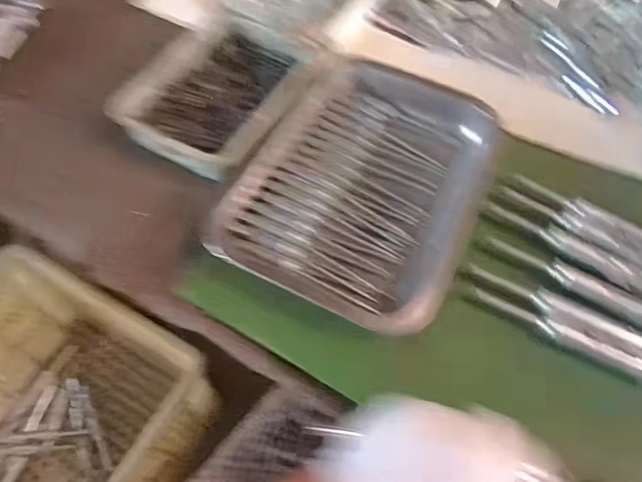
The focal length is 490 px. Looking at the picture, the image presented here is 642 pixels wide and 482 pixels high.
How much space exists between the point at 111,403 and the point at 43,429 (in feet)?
0.371

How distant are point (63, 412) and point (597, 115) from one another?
36.29 inches

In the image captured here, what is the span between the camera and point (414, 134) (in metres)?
0.500

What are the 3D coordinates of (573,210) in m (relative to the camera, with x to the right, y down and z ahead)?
(0.223, -0.027, 0.433)

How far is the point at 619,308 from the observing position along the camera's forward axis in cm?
39.7

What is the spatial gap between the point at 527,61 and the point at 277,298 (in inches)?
15.26

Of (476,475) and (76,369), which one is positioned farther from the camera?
(76,369)

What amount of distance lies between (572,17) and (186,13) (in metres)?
0.438

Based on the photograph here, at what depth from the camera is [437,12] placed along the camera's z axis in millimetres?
563

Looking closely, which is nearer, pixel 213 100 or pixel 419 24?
pixel 213 100

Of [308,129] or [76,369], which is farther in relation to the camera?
[76,369]

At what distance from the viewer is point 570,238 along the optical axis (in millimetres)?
423

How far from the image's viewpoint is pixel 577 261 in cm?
41.5

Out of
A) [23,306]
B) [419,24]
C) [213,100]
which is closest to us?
[213,100]

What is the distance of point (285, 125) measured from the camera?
0.453 meters

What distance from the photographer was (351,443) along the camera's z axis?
0.929 ft

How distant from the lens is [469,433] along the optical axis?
0.941 ft

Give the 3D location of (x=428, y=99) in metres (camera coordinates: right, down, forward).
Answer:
(0.107, -0.140, 0.485)

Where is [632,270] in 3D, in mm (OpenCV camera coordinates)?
(262, 25, 412)

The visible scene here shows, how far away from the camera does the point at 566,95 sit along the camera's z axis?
1.714 feet

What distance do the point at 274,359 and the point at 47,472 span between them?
2.181ft

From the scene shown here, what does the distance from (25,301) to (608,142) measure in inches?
33.24

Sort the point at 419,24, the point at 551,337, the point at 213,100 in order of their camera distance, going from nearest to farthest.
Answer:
1. the point at 551,337
2. the point at 213,100
3. the point at 419,24
